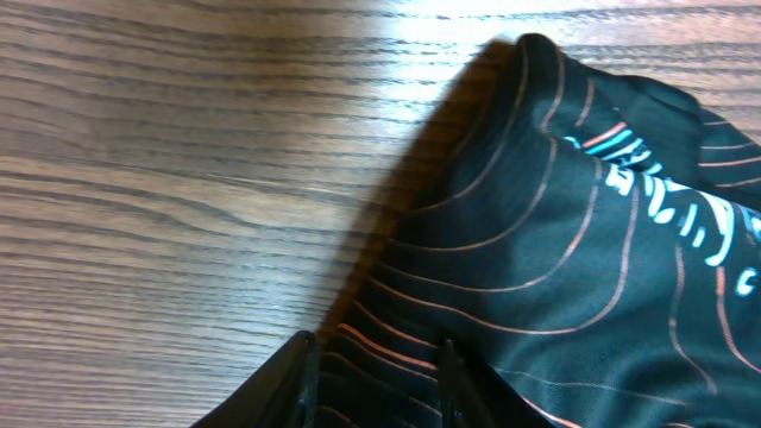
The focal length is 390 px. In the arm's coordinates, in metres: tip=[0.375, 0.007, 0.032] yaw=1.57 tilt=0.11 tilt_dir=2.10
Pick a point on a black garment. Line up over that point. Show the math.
Black garment: at (633, 158)
Going straight down, the gripper lands at: (368, 267)
Gap right in the image ≈ 0.069 m
Gap up in the image ≈ 0.042 m
Image right, in the arm's axes = (cos(yaw), sin(yaw)) = (cos(1.57), sin(1.57)) = (0.001, 1.000)
Image up, in the arm's axes = (-sin(yaw), cos(yaw)) = (-1.000, 0.001)
Move = gap right × image right + gap up × image up = 0.069 × (0.001, 1.000) + 0.042 × (-1.000, 0.001) = (-0.042, 0.069) m
Target = tip + move = (0.375, 0.007) + (-0.042, 0.069) = (0.333, 0.076) m
Distance to move = √((-0.042)² + 0.069²) = 0.081 m
Lined up already (within 0.02 m)? 0.081 ≥ 0.02, so no
